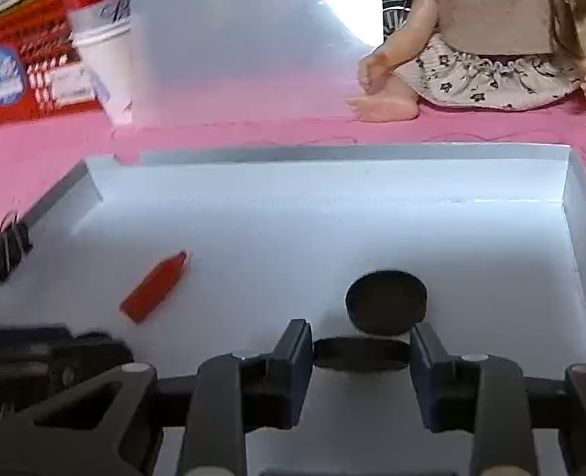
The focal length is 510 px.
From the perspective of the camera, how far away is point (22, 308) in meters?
0.253

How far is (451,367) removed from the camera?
0.324ft

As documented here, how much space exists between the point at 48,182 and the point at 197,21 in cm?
18.5

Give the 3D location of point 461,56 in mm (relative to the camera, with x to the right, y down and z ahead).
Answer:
(128, -140, 360)

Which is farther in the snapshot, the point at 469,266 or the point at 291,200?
the point at 291,200

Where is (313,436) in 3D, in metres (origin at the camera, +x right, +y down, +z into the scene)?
(0.006, 0.069, 0.168)

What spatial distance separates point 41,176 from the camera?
1.329ft

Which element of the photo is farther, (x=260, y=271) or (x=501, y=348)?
(x=260, y=271)

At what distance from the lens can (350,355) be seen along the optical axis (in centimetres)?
16.1

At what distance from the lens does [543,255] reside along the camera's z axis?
21.1 cm

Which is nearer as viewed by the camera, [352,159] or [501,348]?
[501,348]

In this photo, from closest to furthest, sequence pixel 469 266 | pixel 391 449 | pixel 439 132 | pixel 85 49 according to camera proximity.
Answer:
pixel 391 449 < pixel 469 266 < pixel 439 132 < pixel 85 49

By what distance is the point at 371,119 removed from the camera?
364 mm

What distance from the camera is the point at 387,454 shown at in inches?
6.16

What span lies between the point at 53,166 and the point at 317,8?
0.266 metres

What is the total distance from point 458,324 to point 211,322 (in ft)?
0.346

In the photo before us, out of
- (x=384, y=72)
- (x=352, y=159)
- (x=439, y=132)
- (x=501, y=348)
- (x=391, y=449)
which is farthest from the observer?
(x=384, y=72)

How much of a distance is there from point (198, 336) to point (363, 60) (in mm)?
250

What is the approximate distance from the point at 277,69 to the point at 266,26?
0.038 m

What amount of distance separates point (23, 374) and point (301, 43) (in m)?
0.343

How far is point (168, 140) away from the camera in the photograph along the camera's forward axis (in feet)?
1.355

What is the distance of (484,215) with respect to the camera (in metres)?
0.241

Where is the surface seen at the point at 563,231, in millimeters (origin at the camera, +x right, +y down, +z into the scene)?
(129, -2, 220)
